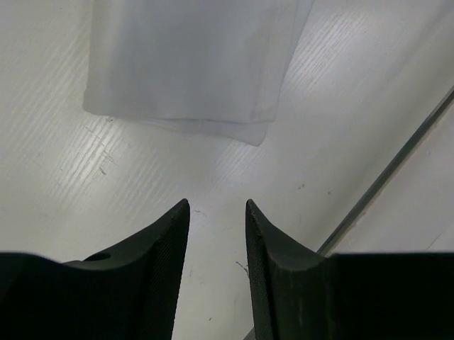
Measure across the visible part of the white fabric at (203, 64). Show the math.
Physical size ≈ 17.5 cm
Edges: (90, 53), (284, 72)
Size in the image = √((284 − 90)² + (72 − 53)²) = 195 px
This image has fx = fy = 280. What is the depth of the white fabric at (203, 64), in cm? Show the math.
Depth = focal length × physical size ÷ size in the image = 280 × 17.5 ÷ 195 = 25.1 cm
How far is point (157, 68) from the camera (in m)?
0.239
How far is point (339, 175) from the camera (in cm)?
33.2
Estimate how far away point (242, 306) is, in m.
0.359
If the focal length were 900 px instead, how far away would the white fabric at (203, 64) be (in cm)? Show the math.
Depth = focal length × physical size ÷ size in the image = 900 × 17.5 ÷ 195 = 80.8 cm
